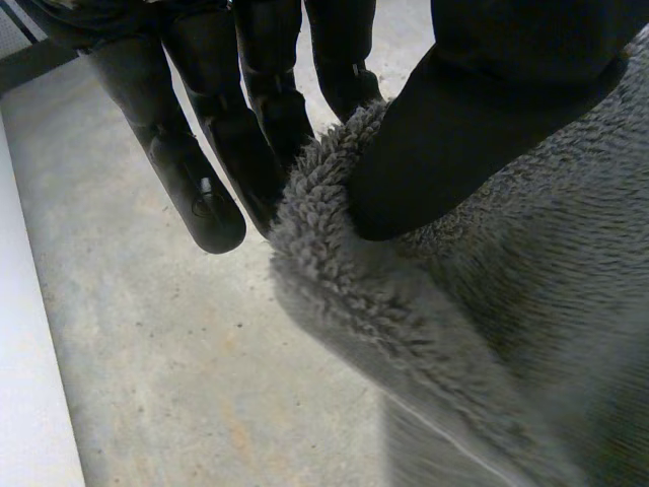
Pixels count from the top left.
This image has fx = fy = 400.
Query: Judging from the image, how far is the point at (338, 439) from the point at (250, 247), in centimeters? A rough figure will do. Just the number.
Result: 36
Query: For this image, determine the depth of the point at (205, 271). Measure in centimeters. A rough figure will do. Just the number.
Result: 72
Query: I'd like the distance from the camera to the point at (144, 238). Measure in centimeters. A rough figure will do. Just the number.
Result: 78
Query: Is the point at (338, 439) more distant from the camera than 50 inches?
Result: no
